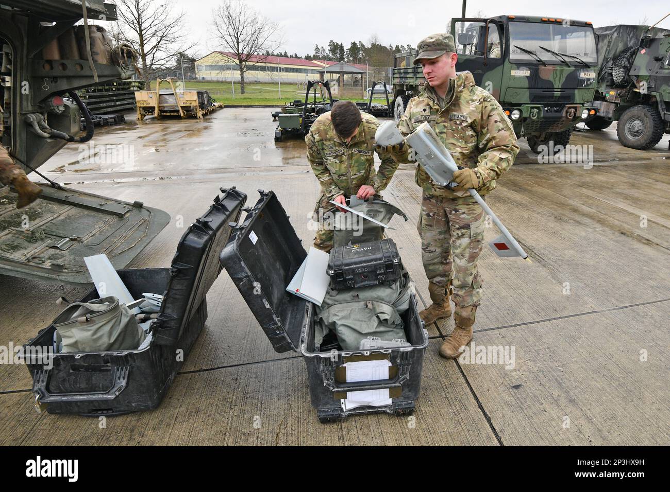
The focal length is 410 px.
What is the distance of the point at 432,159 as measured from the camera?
2.15 meters

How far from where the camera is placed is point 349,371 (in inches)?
77.0

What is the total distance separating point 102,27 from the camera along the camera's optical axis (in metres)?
3.96

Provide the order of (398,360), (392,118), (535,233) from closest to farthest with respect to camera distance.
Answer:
(398,360) → (535,233) → (392,118)

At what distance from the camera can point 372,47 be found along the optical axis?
5225 cm

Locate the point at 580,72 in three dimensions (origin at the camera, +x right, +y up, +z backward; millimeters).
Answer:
(4099, 2901, -6875)

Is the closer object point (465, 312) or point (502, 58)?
point (465, 312)

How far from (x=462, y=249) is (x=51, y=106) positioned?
13.2 feet

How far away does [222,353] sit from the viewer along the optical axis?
2631 mm

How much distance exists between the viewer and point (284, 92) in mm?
32219

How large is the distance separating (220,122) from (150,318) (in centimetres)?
1360

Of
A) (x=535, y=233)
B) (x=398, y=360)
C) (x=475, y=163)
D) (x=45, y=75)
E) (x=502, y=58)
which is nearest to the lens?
(x=398, y=360)

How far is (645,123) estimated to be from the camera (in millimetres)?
8578

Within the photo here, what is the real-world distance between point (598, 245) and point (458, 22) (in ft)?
16.0

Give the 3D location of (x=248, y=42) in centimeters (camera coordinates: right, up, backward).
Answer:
(-640, 1510, -3045)

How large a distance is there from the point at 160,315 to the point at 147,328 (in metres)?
0.52

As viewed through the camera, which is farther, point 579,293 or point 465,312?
point 579,293

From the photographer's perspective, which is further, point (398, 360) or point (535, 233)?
point (535, 233)

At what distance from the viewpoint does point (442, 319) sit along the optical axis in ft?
9.58

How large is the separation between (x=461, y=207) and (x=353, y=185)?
890mm

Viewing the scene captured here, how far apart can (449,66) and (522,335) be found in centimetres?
176

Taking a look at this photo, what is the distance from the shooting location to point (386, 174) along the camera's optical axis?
2912mm

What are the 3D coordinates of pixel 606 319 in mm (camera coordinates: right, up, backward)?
(1880, -512, -2848)
